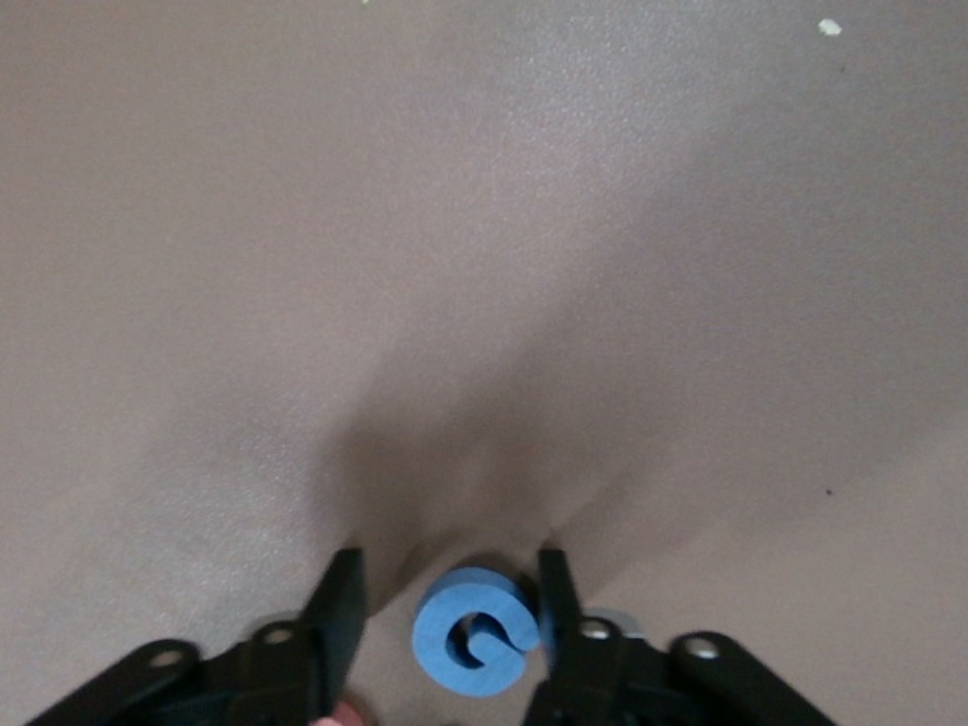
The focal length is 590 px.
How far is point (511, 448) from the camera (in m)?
0.15
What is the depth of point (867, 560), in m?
0.15
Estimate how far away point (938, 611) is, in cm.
15.3
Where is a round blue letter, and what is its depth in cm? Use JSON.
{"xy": [477, 632], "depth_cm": 15.0}
